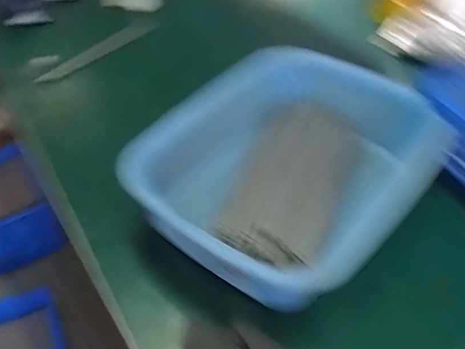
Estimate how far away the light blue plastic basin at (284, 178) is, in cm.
51.2
